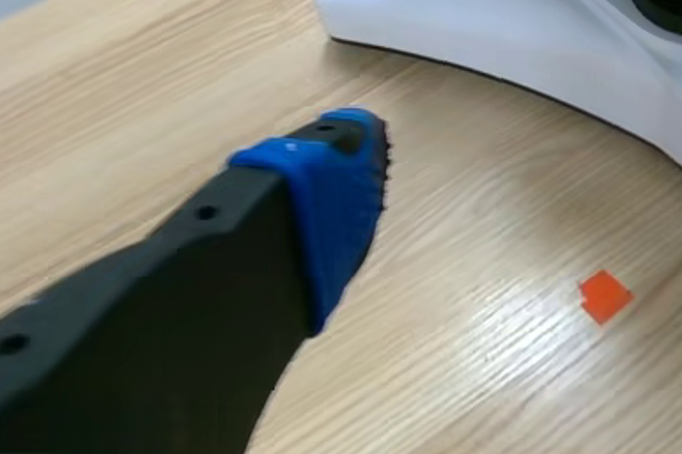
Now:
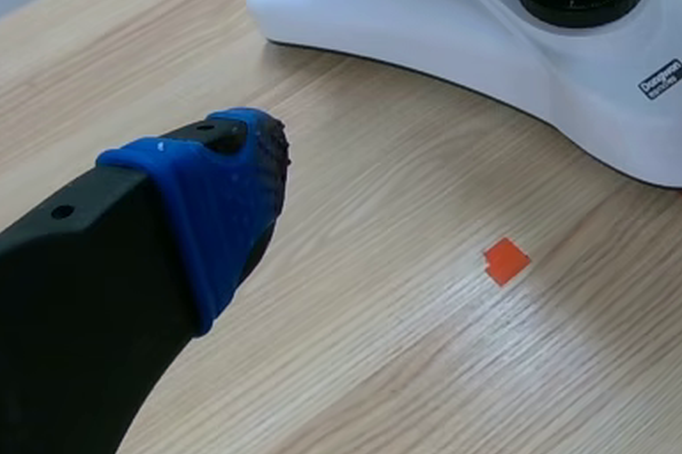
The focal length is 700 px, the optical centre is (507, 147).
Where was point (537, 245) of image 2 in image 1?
[640, 280]
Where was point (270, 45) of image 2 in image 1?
[332, 43]
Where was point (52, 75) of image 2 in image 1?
[92, 66]
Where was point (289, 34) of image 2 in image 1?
[355, 32]
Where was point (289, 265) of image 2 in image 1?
[356, 289]
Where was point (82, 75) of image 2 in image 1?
[124, 67]
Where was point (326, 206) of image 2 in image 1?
[397, 224]
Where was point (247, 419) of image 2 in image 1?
out of view
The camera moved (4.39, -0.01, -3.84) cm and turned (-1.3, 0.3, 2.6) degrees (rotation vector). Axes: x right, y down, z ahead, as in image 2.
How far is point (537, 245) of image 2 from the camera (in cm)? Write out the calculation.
In image 1: (640, 280)
Lens distortion: small
Without the rotation = (640, 280) rotated by (1.3, -0.3, -2.6) degrees = (641, 257)
Disparity in x = 641 - 537 = 104 px
Pixels from centre = 641 - 507 = 134 px
Depth = (focal length · move right - pixels from centre · move ahead) / disparity = (700 · 4.39 - 134 · (-3.84)) / 104 = (3073 - (-514.56)) / 104 = 3587.56 / 104 = 34.5 cm
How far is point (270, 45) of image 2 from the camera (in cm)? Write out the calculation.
In image 1: (332, 43)
Lens distortion: small
Without the rotation = (332, 43) rotated by (1.3, -0.3, -2.6) degrees = (323, 35)
Disparity in x = 323 - 270 = 53 px
Pixels from centre = 323 - 507 = -184 px
Depth = (focal length · move right - pixels from centre · move ahead) / disparity = (700 · 4.39 - (-184) · (-3.84)) / 53 = (3073 - 706.56) / 53 = 2366.44 / 53 = 44.6 cm
